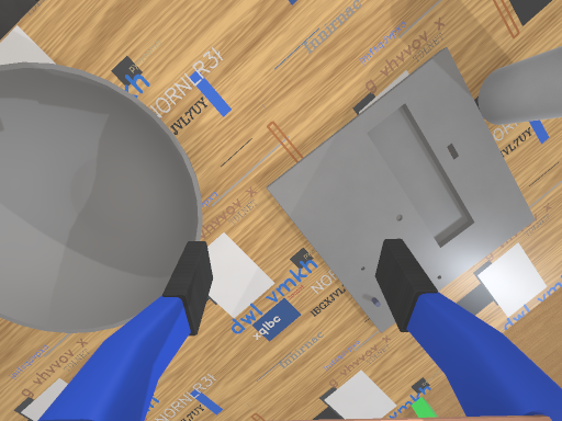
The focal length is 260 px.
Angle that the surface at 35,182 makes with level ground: 39°
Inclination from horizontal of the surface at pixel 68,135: 40°
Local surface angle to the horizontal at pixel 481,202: 0°
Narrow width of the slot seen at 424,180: 1.7 inches
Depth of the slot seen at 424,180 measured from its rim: 0.3 inches
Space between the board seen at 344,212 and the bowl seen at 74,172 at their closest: 2.5 inches
